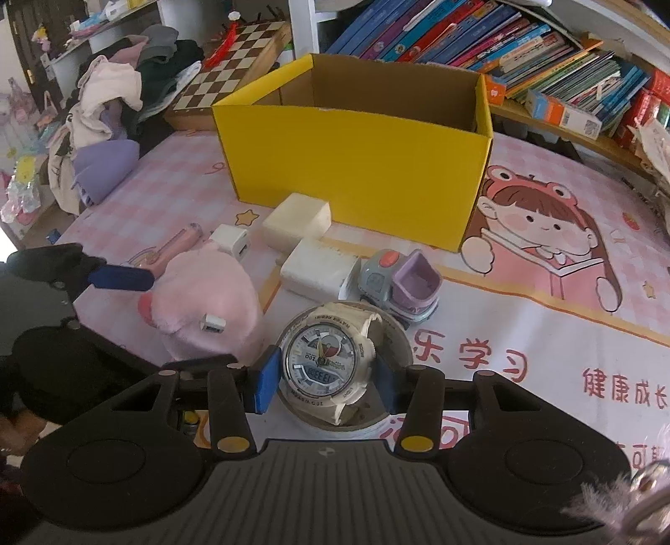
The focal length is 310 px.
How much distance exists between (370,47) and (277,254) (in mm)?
475

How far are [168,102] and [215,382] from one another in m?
0.582

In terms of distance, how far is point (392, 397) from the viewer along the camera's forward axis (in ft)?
0.311

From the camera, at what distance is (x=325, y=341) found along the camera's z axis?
0.134 metres

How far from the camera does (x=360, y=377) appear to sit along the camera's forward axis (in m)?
0.123

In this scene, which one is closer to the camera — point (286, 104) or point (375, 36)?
point (286, 104)

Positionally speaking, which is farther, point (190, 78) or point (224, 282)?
point (190, 78)

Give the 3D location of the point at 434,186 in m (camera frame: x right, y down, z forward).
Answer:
(0.085, -0.071, 0.224)

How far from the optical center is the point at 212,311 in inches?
6.39

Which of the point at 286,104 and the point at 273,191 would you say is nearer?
the point at 273,191

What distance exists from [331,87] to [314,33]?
0.160 m

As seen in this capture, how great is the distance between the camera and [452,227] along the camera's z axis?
247 mm

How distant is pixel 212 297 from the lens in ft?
0.543

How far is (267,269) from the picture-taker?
271 mm

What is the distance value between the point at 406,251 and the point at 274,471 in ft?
0.805

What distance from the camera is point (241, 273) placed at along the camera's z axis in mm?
196

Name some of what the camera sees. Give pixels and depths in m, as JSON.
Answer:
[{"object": "toy truck", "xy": [398, 285], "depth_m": 0.199}, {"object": "yellow box", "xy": [356, 168], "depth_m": 0.239}, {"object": "worktop", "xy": [545, 336], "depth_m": 0.209}, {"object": "white watch", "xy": [325, 361], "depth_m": 0.130}]

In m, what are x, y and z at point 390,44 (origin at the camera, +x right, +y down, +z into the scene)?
(0.121, -0.434, 0.450)
